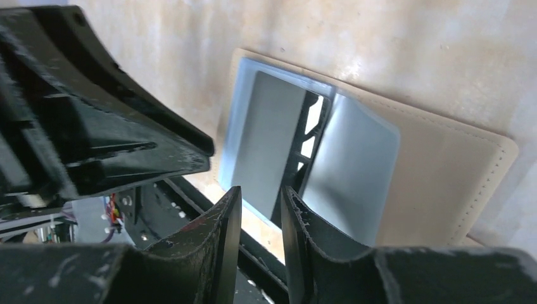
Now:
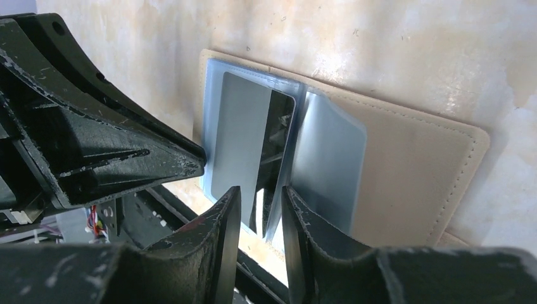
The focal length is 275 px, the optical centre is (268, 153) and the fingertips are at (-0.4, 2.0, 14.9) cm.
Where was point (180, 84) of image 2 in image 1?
[210, 81]
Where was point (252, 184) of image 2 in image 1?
[276, 179]
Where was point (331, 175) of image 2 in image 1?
[355, 176]
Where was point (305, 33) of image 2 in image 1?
[342, 38]
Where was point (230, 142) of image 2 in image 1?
[257, 139]
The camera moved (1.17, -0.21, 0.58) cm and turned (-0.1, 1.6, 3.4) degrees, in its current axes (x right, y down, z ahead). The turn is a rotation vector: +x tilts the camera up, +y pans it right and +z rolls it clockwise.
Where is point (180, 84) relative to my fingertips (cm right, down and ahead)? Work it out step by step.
Match in image 1: (210, 81)
Lens distortion: small
Without the rotation = (210, 81) rotated by (0.1, -1.6, -3.4) degrees = (198, 84)
Shift in x = 198 - 180 = 18 px
Pixels from centre = 198 - 268 = -70 px
Depth = (focal length * move right - pixels from centre * move ahead) / shift = (275 * 1.17 - (-70) * 0.58) / 18 = (321.75 - (-40.6)) / 18 = 362.35 / 18 = 20.1 cm
Right of the camera = (x - centre x) * depth / focal length = (180 - 268) * 20.1 / 275 = -6.4 cm
Down from the camera = (y - centre y) * depth / focal length = (84 - 153) * 20.1 / 275 = -5.0 cm
From the fingertips = (right, down, depth) - fingertips = (-6.4, -5.0, 20.1) - (-0.4, 2.0, 14.9) = (-6.0, -7.0, 5.2) cm
Between the fingers? no
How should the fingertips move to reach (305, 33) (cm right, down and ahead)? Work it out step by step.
Match in image 1: (342, 38)
Lens distortion: small
Without the rotation = (342, 38) rotated by (0.1, -1.6, -3.4) degrees = (327, 34)
Shift in x = 327 - 305 = 22 px
Pixels from centre = 327 - 268 = 59 px
Depth = (focal length * move right - pixels from centre * move ahead) / shift = (275 * 1.17 - 59 * 0.58) / 22 = (321.75 - 34.22) / 22 = 287.53 / 22 = 13.1 cm
Right of the camera = (x - centre x) * depth / focal length = (305 - 268) * 13.1 / 275 = 1.8 cm
Down from the camera = (y - centre y) * depth / focal length = (33 - 153) * 13.1 / 275 = -5.7 cm
From the fingertips = (right, down, depth) - fingertips = (1.8, -5.7, 13.1) - (-0.4, 2.0, 14.9) = (2.2, -7.7, -1.8) cm
Between the fingers? no
